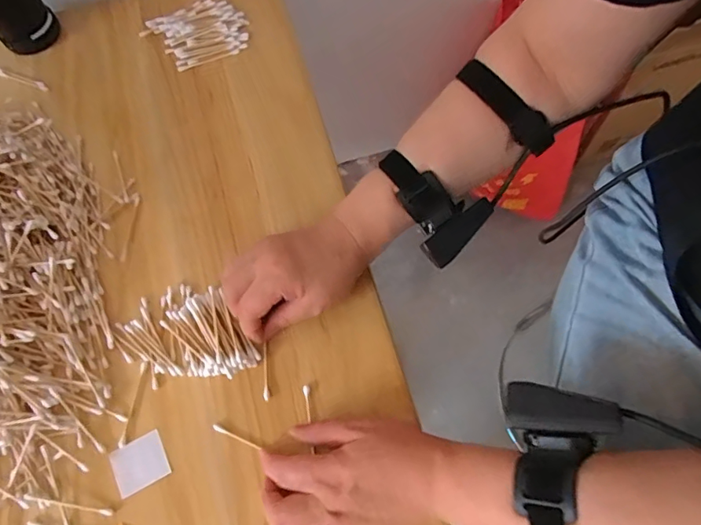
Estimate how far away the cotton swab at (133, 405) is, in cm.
43.7
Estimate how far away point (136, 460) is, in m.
0.416
